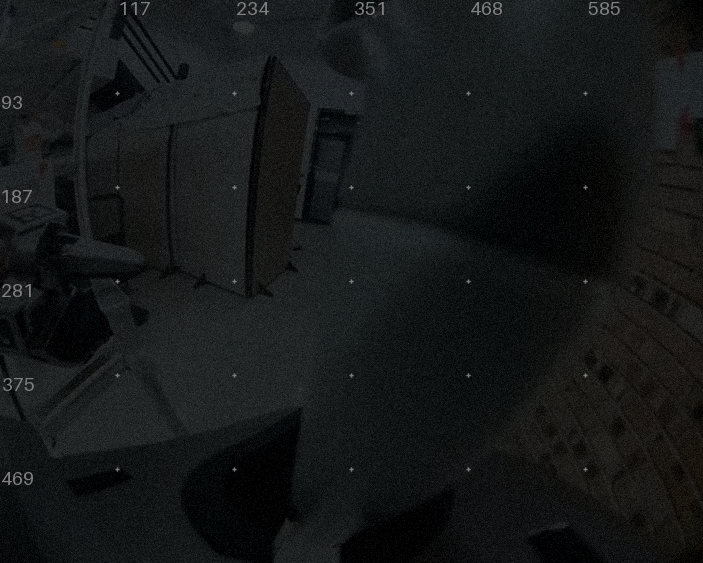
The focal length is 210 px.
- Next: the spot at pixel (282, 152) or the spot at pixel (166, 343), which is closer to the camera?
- Of the two, the spot at pixel (282, 152) and the spot at pixel (166, 343), the one nearest the camera is the spot at pixel (166, 343).
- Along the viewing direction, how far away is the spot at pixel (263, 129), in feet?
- Seen from the camera, the spot at pixel (263, 129) lies at a depth of 3.9 feet.
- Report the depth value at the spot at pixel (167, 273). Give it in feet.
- Judging by eye, the spot at pixel (167, 273) is 5.3 feet from the camera.
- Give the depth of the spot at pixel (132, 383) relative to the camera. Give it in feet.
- Seen from the camera, the spot at pixel (132, 383) lies at a depth of 2.1 feet.
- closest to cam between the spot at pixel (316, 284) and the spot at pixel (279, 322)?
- For the spot at pixel (316, 284) versus the spot at pixel (279, 322), closer to the camera is the spot at pixel (279, 322).
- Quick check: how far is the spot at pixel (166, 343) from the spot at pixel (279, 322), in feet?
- Going straight from the spot at pixel (166, 343) to the spot at pixel (279, 322) covers 2.5 feet.
